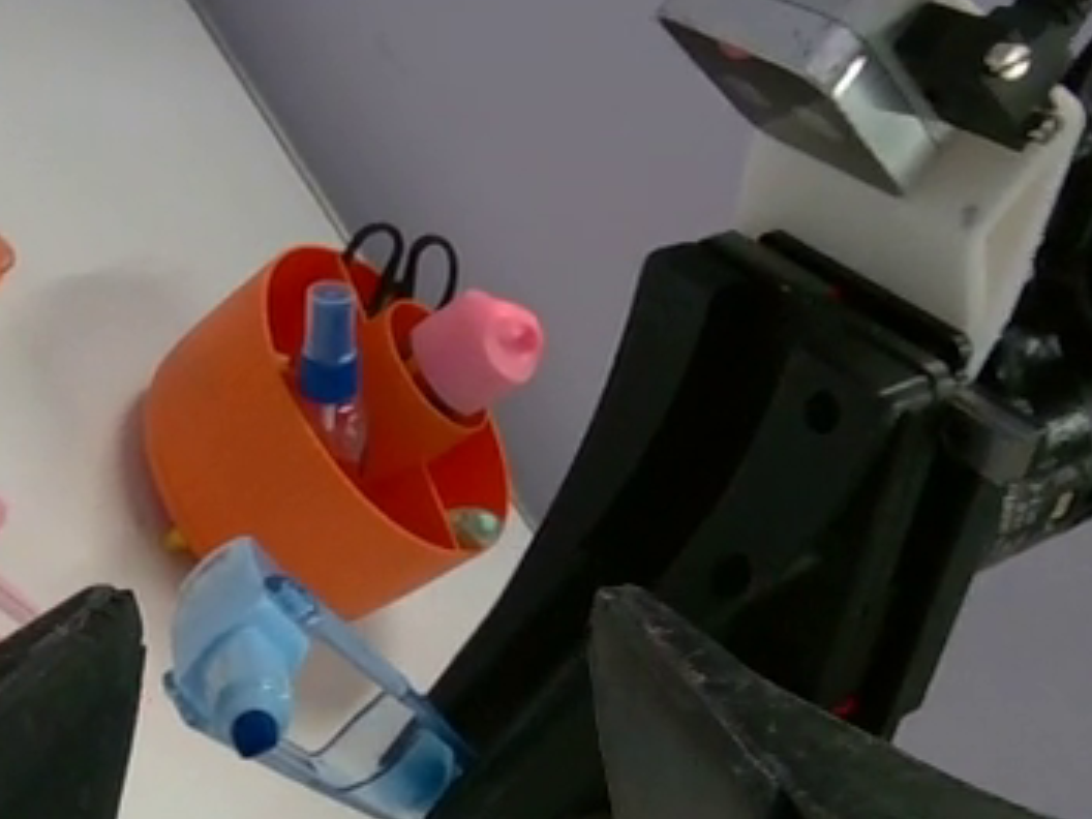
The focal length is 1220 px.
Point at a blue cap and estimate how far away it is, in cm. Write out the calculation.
Position in the image: (327, 367)
Edges: (328, 283), (328, 401)
Size in the image = 401 - 283 = 118 px
Real size ≈ 4.3 cm
Distance = focal length · real size / size in the image = 1220 · 4.3 / 118 = 44.5 cm
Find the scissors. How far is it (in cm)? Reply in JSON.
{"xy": [395, 265], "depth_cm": 53.3}
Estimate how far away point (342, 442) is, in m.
0.451
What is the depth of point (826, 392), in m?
0.205
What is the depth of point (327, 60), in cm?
79.8
